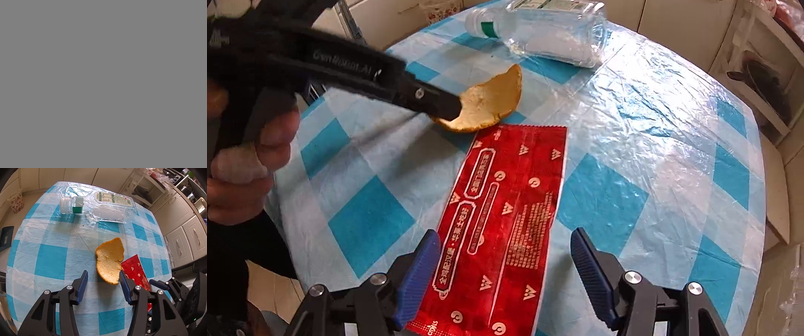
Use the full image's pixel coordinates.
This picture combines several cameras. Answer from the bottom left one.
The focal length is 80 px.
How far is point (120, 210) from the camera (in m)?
0.14
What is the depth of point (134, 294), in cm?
6.8
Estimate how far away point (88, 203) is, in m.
0.13
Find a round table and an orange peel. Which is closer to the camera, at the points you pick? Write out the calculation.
Round table: pixel (51, 258), depth ≈ 11.3 cm
Orange peel: pixel (110, 258), depth ≈ 14.4 cm
Compare the depths: 11.3 < 14.4
Closer: round table
